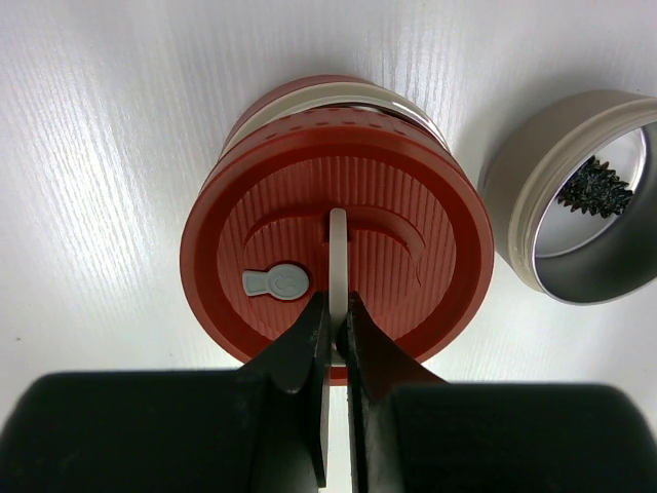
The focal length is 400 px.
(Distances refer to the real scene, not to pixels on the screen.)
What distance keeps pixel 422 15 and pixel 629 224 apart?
0.188 m

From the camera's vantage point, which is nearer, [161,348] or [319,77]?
[319,77]

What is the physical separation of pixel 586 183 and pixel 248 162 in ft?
0.637

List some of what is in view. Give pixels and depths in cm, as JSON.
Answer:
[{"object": "red lid", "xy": [338, 257], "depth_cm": 12.4}, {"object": "open metal tier", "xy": [534, 134], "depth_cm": 21.0}]

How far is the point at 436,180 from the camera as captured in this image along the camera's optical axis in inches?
5.10

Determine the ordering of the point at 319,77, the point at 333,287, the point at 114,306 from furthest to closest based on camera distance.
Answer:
the point at 114,306, the point at 319,77, the point at 333,287

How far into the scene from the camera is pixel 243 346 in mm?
156

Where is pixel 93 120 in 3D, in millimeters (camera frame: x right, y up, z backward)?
(-111, 59, -184)

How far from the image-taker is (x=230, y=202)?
0.129 metres

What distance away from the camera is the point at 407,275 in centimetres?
14.8

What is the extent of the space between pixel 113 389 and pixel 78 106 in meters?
0.191

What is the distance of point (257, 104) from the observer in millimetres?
176

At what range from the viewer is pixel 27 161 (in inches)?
7.40

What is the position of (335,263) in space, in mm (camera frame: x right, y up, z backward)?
(0, -5, -123)

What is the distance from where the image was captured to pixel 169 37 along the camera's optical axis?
17.2cm

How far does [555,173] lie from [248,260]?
0.484 ft

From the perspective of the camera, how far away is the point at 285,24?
6.98 inches

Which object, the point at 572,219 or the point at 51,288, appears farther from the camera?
the point at 572,219
